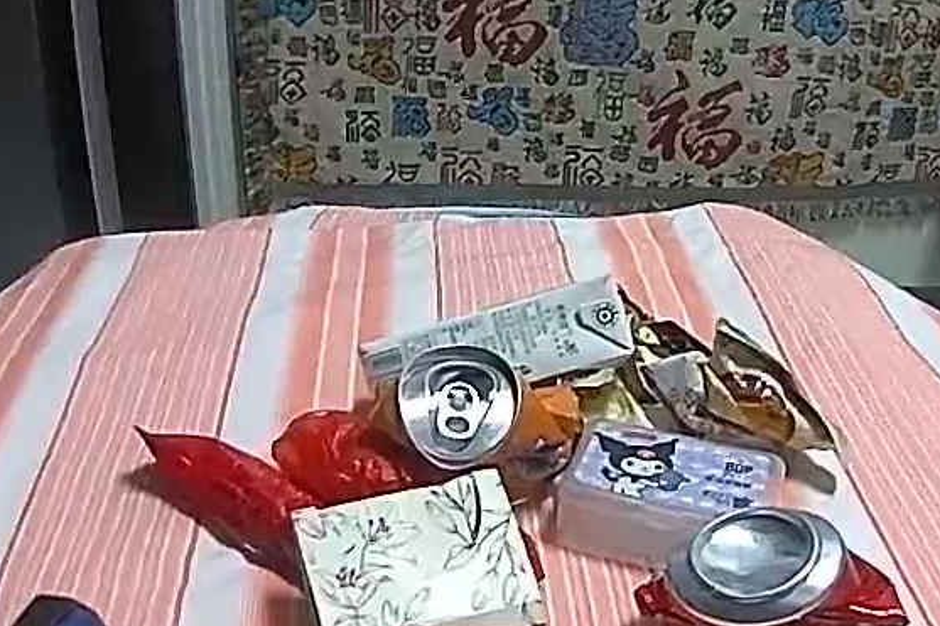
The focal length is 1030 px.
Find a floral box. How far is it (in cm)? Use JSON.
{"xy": [424, 564], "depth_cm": 35.6}
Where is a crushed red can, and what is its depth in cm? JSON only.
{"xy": [770, 594], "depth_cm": 34.2}
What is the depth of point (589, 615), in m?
0.388
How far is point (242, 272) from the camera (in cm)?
60.7
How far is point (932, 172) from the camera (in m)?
1.290
